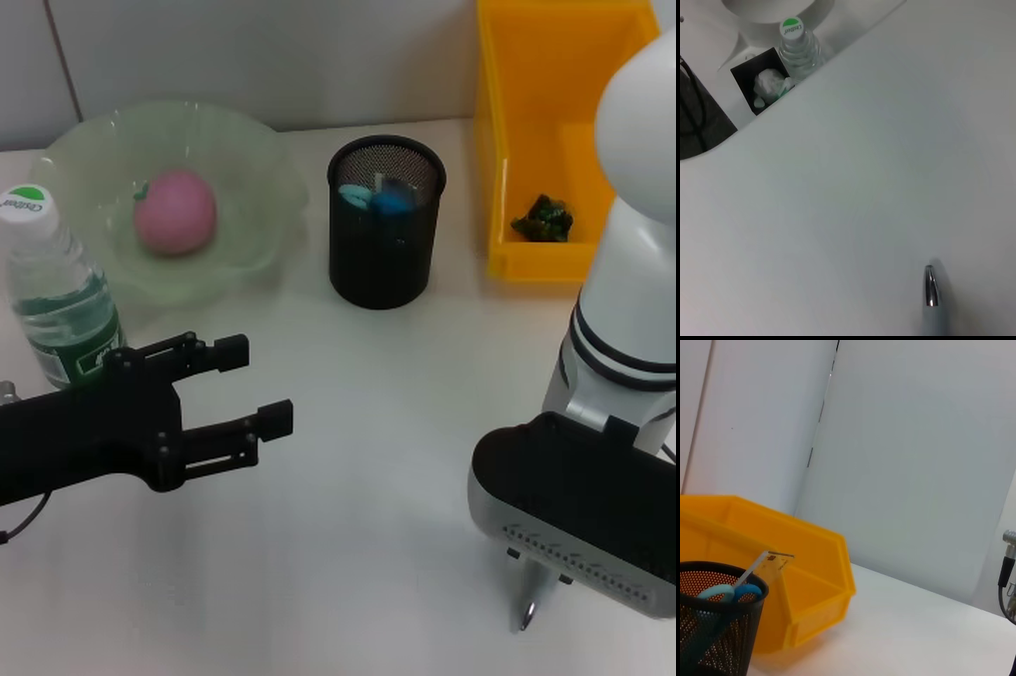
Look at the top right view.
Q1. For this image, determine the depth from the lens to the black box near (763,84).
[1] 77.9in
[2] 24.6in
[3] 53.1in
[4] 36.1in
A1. [2] 24.6in

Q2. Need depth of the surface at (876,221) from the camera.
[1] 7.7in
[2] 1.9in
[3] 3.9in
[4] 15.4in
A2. [1] 7.7in

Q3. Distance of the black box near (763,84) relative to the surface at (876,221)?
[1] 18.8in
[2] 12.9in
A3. [1] 18.8in

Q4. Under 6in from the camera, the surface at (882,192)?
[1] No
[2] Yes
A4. [1] No

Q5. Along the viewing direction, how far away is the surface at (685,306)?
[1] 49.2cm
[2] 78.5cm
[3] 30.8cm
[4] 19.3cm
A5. [4] 19.3cm

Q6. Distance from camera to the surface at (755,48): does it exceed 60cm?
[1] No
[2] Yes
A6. [2] Yes

